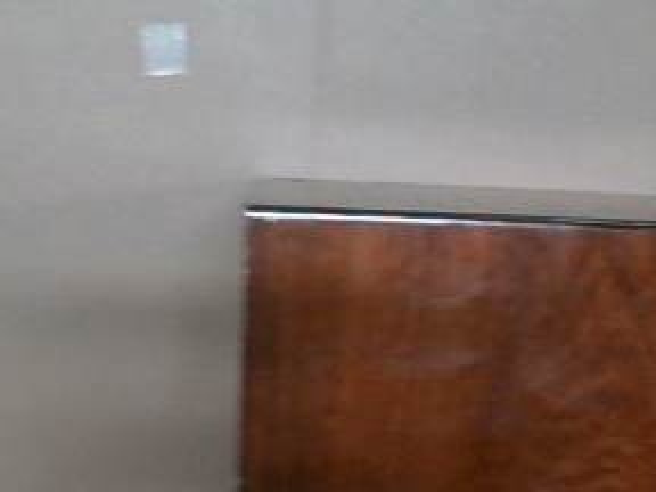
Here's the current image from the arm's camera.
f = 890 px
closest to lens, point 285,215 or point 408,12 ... point 285,215
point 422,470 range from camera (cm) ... 36.2
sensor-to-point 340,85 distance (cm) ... 55.0
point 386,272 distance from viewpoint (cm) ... 35.1
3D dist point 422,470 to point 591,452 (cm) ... 7.0
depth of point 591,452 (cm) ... 36.6
